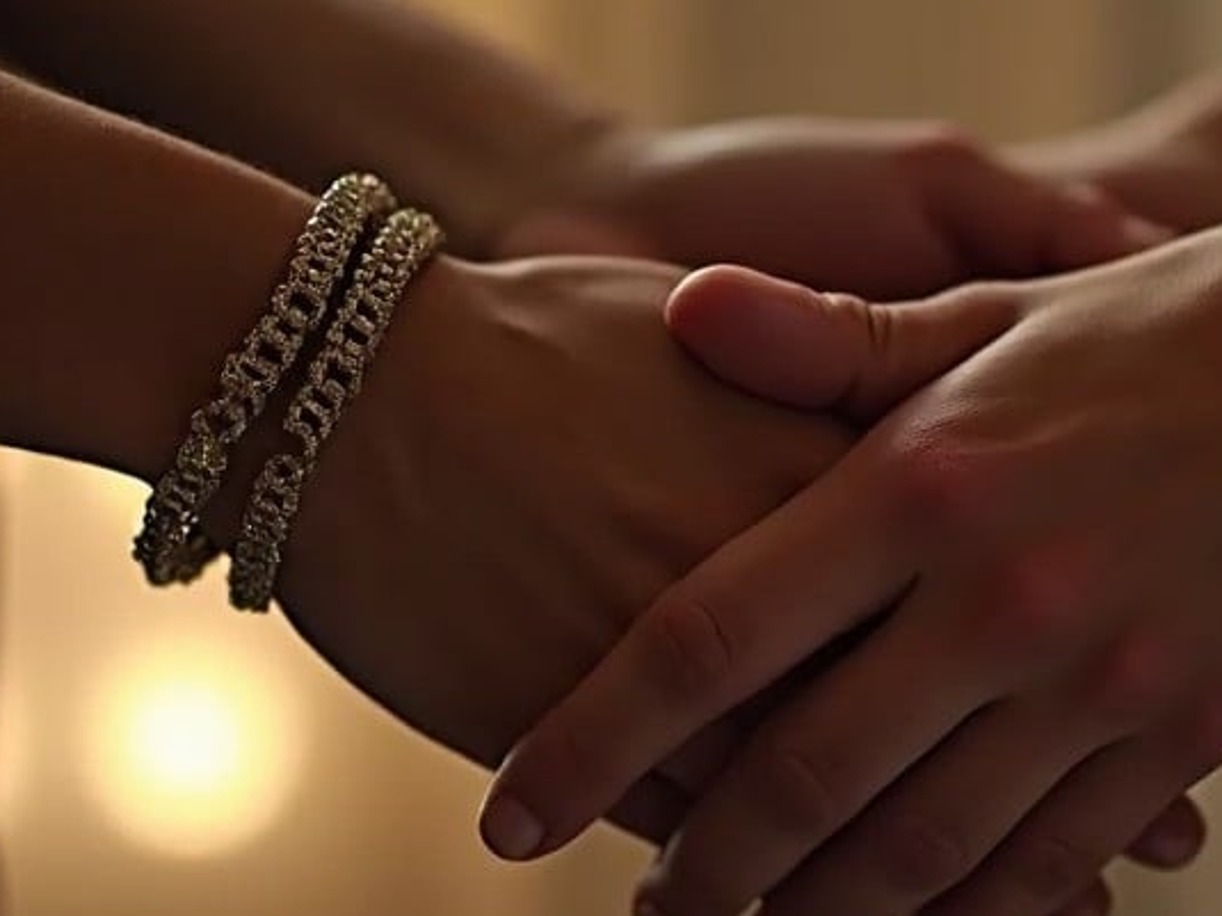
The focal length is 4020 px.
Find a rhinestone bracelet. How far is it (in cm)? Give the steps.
Position in the image: (252, 380)
Edges: (149, 576), (368, 172)
Apparent size = √((368 - 149)² + (576 - 172)²) = 460 px
Real size ≈ 7.1 cm
Depth = focal length · real size / apparent size = 4020 · 7.1 / 460 = 62.0 cm
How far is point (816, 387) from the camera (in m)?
0.675
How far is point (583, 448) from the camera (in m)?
0.657
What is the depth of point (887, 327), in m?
0.683
